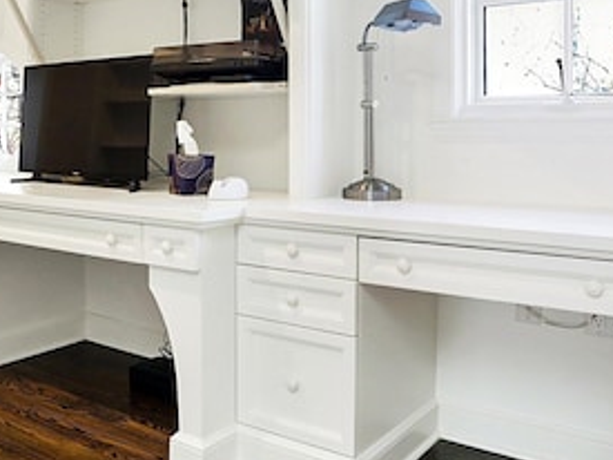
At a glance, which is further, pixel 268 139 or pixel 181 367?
pixel 268 139

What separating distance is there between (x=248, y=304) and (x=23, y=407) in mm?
1089

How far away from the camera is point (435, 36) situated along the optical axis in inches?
98.4

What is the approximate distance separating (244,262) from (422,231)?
1.94 ft

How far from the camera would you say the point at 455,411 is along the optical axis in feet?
8.61

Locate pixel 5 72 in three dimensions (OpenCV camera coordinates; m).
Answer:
(-1.79, -0.93, 4.21)

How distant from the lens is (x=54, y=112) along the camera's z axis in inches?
122

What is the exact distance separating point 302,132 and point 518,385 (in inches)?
40.6

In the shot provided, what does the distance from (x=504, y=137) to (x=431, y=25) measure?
0.42 metres

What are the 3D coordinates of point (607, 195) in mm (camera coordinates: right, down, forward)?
(854, -111, 2281)

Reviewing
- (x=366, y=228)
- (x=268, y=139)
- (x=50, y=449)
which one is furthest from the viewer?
(x=268, y=139)

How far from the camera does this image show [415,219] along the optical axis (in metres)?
1.99

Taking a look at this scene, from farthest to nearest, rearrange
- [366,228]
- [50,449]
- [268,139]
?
[268,139], [50,449], [366,228]

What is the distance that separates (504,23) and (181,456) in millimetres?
1691

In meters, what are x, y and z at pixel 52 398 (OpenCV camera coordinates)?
(-0.98, 0.64, 2.89)

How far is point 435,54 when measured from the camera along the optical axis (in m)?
2.51

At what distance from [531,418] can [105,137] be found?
1800 mm

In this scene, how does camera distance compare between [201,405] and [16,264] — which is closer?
[201,405]

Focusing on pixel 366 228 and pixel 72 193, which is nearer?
pixel 366 228

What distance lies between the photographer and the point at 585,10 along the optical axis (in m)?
2.34

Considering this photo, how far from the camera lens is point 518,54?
2.46 metres

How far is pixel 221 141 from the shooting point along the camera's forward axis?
3.02 meters

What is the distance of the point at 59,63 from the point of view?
314 centimetres
